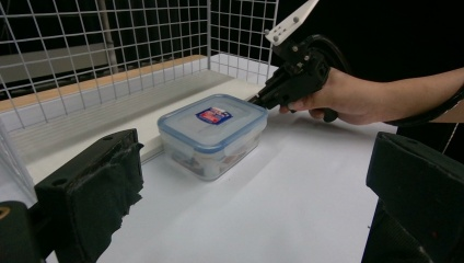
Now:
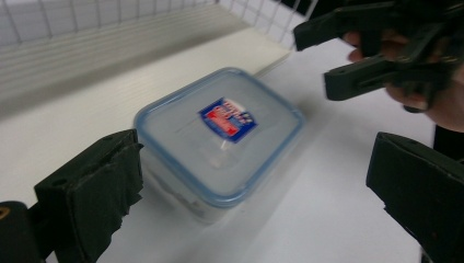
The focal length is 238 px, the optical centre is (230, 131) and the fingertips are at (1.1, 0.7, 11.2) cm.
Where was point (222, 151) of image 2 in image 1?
[209, 129]
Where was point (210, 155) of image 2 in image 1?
[202, 131]
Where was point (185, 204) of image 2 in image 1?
[191, 167]
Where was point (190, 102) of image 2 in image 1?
[191, 110]
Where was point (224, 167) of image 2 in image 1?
[210, 135]
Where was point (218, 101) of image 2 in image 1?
[208, 108]
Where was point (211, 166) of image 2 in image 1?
[202, 135]
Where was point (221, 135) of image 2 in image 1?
[209, 122]
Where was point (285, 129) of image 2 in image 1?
[252, 117]
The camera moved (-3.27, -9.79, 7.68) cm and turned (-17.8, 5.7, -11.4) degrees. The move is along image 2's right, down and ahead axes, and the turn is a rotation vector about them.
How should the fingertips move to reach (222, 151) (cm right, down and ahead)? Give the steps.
In image 1: (209, 129)
Lens distortion: small
Corrected for the turn = (209, 129) rotated by (17.8, -5.7, 11.4) degrees = (192, 45)
Disparity in y = 45 − 151 = -106 px
Pixels from centre = 45 − 131 = -86 px
Depth = (focal length × move down − pixels from centre × move ahead) / disparity = (238 × (-9.79) − (-86) × 7.68) / (-106) = (-2330.02 − (-660.48)) / (-106) = -1669.54 / (-106) = 15.8 cm
Right of the camera = (x − centre x) × depth / focal length = (222 − 230) × 15.8 / 238 = -0.5 cm
Down from the camera = (y − centre y) × depth / focal length = (151 − 131) × 15.8 / 238 = 1.3 cm
From the fingertips = (right, down, depth) − fingertips = (-0.5, 1.3, 15.8) − (1.1, 0.7, 11.2) = (-1.6, 0.6, 4.6) cm
Between the fingers? no
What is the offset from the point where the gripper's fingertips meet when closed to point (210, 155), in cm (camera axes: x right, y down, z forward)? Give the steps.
In image 1: (202, 131)
Lens distortion: small
Corrected for the turn = (202, 131) rotated by (17.8, -5.7, 11.4) degrees = (184, 46)
Disparity in y = 46 − 155 = -109 px
Pixels from centre = 46 − 131 = -85 px
Depth = (focal length × move down − pixels from centre × move ahead) / disparity = (238 × (-9.79) − (-85) × 7.68) / (-109) = (-2330.02 − (-652.8)) / (-109) = -1677.22 / (-109) = 15.4 cm
Right of the camera = (x − centre x) × depth / focal length = (210 − 230) × 15.4 / 238 = -1.3 cm
Down from the camera = (y − centre y) × depth / focal length = (155 − 131) × 15.4 / 238 = 1.6 cm
From the fingertips = (right, down, depth) − fingertips = (-1.3, 1.6, 15.4) − (1.1, 0.7, 11.2) = (-2.4, 0.9, 4.2) cm
Between the fingers? no
